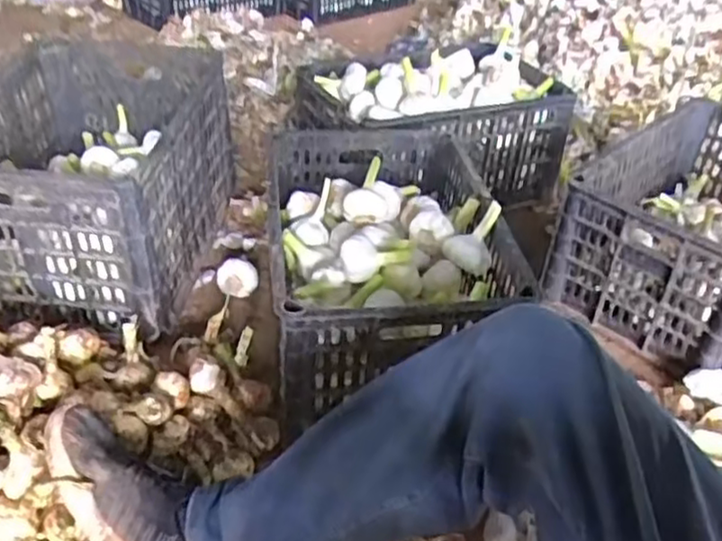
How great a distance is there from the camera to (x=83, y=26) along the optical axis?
2117 mm

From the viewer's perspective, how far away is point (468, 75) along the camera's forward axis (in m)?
1.436

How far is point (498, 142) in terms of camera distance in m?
1.285

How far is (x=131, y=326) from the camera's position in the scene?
2.950ft

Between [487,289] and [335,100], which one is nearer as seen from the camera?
[487,289]

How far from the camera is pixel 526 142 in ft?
4.413

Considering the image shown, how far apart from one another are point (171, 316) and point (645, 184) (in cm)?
87.6

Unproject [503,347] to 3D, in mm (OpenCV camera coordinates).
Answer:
(109, 58, 522)

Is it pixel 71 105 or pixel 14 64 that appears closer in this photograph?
pixel 14 64

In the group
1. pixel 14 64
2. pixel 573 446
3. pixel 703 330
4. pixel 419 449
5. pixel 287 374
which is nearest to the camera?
pixel 573 446

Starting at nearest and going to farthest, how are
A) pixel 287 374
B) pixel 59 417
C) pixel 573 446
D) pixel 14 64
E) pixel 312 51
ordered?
pixel 573 446 < pixel 59 417 < pixel 287 374 < pixel 14 64 < pixel 312 51

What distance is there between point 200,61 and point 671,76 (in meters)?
1.314

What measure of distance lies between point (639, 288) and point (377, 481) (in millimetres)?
624

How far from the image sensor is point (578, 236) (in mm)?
1047

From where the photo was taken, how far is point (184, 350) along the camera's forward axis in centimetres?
98.7

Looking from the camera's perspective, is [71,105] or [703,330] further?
[71,105]

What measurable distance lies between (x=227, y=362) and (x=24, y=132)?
1.936 ft

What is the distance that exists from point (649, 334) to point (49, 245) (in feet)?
2.825

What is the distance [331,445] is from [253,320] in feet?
1.675

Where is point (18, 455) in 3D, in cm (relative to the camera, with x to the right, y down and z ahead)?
(-33.6, 18.1, 67.6)

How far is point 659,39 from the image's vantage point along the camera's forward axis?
6.427 feet

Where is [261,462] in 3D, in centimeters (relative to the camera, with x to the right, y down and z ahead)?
(-12.1, 23.4, 83.5)

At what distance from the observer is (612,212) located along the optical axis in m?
0.990
